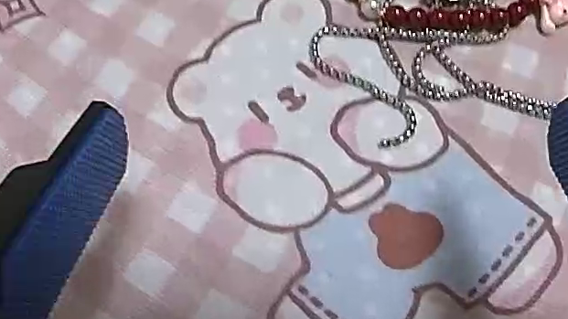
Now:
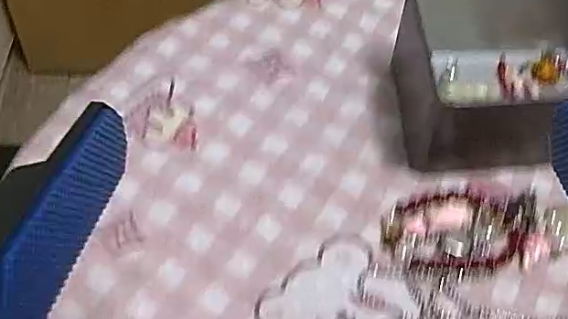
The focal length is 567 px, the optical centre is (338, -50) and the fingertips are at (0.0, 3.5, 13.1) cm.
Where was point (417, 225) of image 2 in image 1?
out of view
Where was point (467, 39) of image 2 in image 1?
out of view
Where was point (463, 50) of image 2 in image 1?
out of view
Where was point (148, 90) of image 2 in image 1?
out of view
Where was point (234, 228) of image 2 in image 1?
out of view
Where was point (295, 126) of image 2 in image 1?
out of view
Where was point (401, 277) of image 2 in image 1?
[373, 36]
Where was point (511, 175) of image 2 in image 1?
out of view
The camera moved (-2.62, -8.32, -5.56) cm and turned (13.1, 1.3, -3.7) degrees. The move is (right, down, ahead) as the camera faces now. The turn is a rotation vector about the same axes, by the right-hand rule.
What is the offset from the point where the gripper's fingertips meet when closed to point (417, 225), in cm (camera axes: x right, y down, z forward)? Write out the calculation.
Same point in image 1: out of view, so can't triangulate
Estimated depth ≈ 26.3 cm
Right of the camera ≈ 4.0 cm
Down from the camera ≈ 14.1 cm
From the fingertips = (right, down, depth) - fingertips = (4.0, 14.1, 26.3) - (0.0, 3.5, 13.1) = (4.0, 10.6, 13.2) cm
Is that point where the fingertips would close? no
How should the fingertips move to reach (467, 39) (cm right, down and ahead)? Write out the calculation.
Same point in image 1: out of view, so can't triangulate
Estimated depth ≈ 35.7 cm
Right of the camera ≈ 8.4 cm
Down from the camera ≈ 5.8 cm
From the fingertips = (right, down, depth) - fingertips = (8.4, 5.8, 35.7) - (0.0, 3.5, 13.1) = (8.4, 2.3, 22.6) cm
Is that point where the fingertips would close? no
